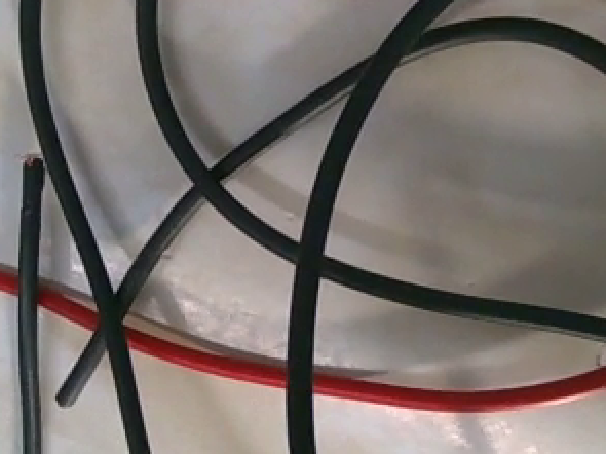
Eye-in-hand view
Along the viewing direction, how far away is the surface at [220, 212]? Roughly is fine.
0.12 m
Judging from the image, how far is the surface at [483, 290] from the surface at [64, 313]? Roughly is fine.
0.07 m
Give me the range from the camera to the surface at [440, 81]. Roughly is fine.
0.12 m
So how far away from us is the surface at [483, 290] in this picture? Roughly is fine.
0.12 m
